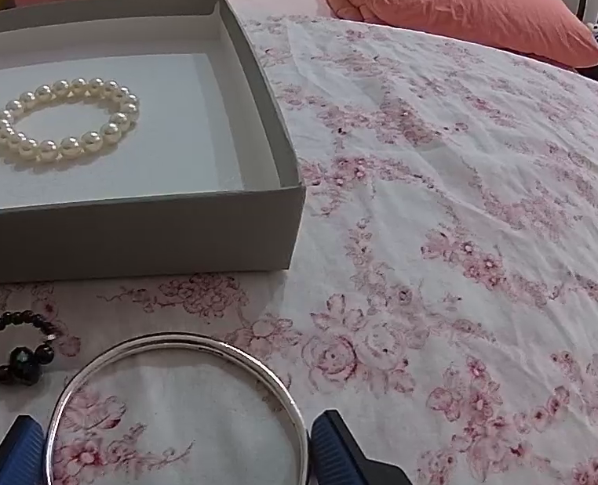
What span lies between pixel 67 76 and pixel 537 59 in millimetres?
1216

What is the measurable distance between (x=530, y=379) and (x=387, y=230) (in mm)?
76

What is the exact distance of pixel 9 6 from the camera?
154.6 cm

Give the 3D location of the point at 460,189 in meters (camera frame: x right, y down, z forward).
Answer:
(0.075, -0.025, 0.215)

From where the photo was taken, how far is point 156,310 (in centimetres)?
14.0

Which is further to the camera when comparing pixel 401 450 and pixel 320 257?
pixel 320 257

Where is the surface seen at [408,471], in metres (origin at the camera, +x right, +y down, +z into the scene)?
(0.032, 0.059, 0.118)

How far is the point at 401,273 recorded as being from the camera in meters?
0.17

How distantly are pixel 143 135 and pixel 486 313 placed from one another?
0.515ft

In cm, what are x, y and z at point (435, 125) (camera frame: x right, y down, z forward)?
(7.7, -6.4, 25.4)

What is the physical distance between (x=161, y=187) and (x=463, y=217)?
0.410ft

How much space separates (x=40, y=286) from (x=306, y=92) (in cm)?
17.4

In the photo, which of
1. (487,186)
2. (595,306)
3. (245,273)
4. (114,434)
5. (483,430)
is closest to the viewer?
(114,434)

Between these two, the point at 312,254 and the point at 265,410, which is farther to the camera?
the point at 312,254

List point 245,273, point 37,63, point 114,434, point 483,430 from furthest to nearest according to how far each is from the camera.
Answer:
point 37,63 → point 245,273 → point 483,430 → point 114,434

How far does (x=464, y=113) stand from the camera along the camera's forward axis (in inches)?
10.87

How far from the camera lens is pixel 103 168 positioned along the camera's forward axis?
182 millimetres

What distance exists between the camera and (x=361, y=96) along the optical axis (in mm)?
262

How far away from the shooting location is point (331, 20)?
1.165 feet

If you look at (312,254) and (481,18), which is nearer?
(312,254)

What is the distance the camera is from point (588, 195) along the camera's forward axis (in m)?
0.24

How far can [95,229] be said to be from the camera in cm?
12.6

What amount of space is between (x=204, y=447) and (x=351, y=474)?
0.137ft
